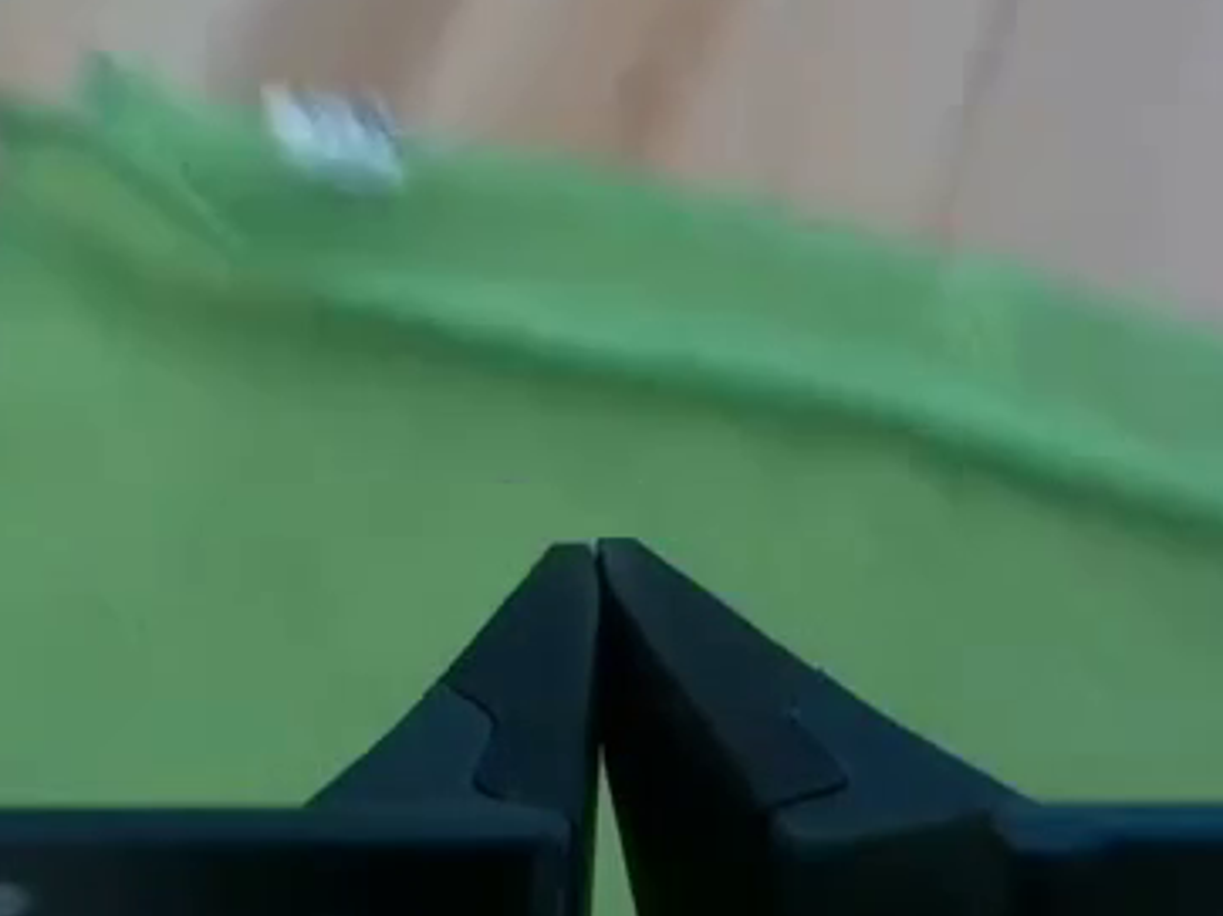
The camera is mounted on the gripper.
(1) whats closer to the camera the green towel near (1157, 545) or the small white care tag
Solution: The green towel.
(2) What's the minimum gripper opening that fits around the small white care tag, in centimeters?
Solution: 2.3cm.
